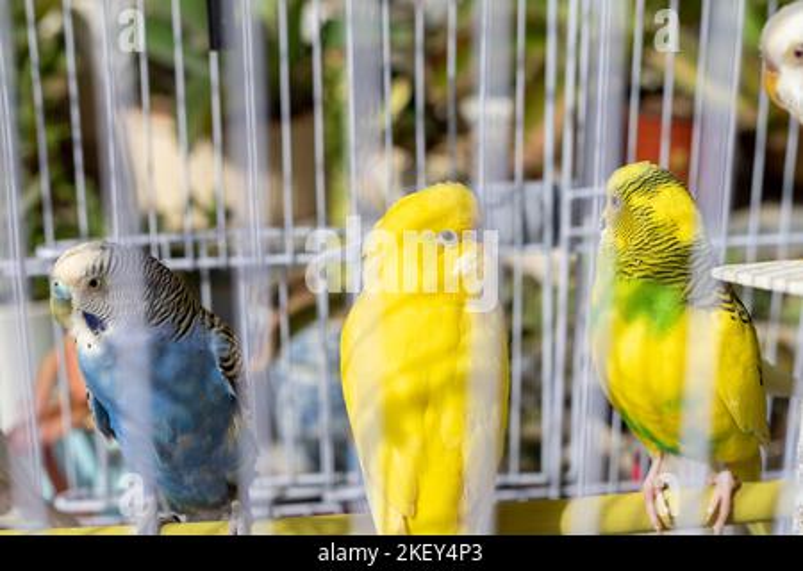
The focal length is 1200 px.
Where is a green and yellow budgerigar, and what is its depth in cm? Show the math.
Location: (673, 338)
Edge pixels: (627, 166), (720, 530)
Apparent size = sqrt((720 - 627)^2 + (530 - 166)^2) = 376 px
Actual size: about 11.3 cm
Depth = focal length * actual size / apparent size = 1200 * 11.3 / 376 = 36.1 cm
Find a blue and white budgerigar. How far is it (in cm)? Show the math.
Location: (157, 377)
Edge pixels: (90, 245), (236, 530)
Apparent size = sqrt((236 - 90)^2 + (530 - 245)^2) = 320 px
Actual size: about 9.5 cm
Depth = focal length * actual size / apparent size = 1200 * 9.5 / 320 = 35.6 cm
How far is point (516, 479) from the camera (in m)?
0.435
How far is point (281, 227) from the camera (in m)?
0.394
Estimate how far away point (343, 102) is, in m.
0.382
